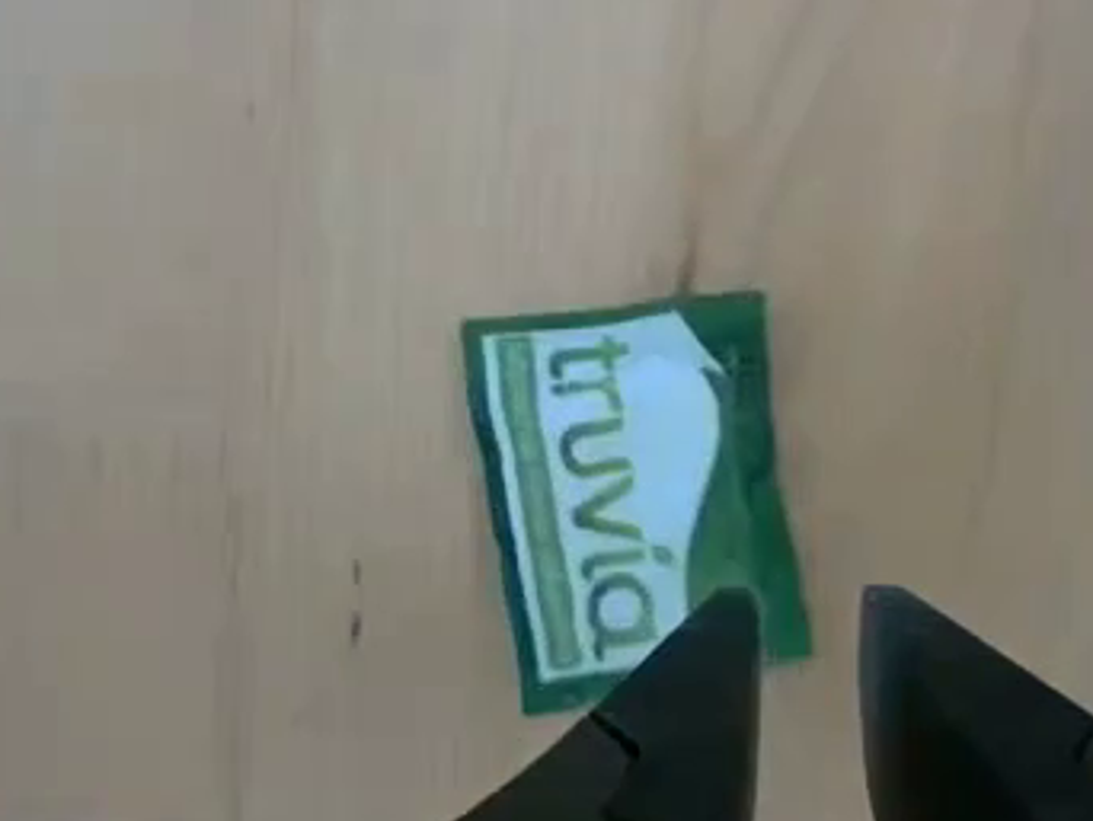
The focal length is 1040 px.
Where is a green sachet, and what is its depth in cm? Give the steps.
Position in the image: (618, 394)
Endpoints: (494, 518), (776, 479)
Apparent span = sqrt((776 - 494)**2 + (518 - 479)**2) = 285 px
Real span ~ 3.7 cm
Depth = focal length * real span / apparent span = 1040 * 3.7 / 285 = 13.5 cm
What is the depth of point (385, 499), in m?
0.135
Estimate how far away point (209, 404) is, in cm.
13.3
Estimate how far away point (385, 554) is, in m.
0.135
